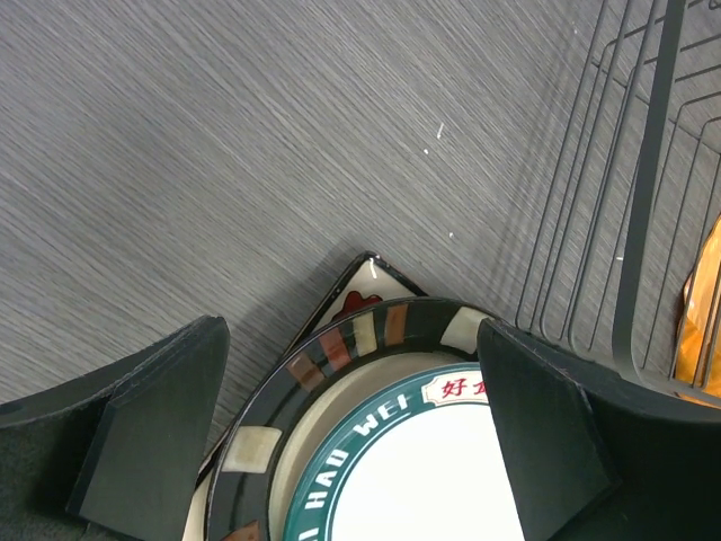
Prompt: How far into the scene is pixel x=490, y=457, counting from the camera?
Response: 265 millimeters

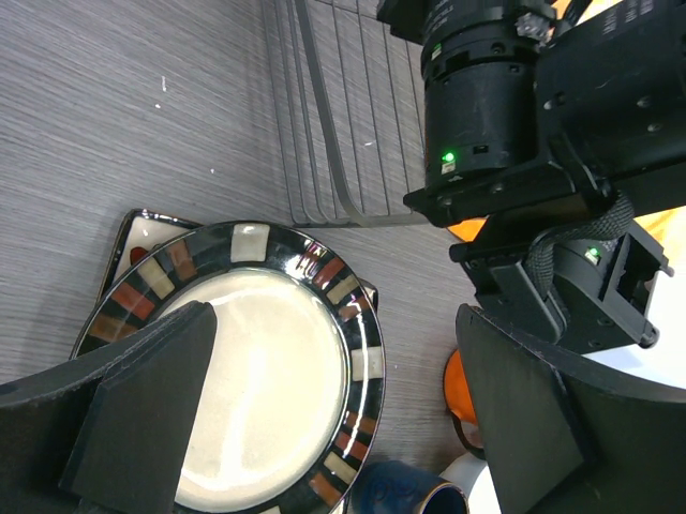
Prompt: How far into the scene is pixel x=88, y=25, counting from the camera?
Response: 266 millimeters

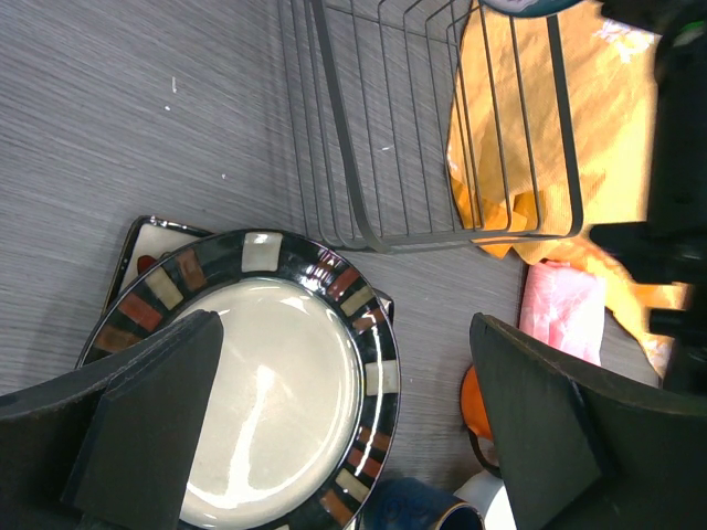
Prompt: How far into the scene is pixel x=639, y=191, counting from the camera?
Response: 482 millimeters

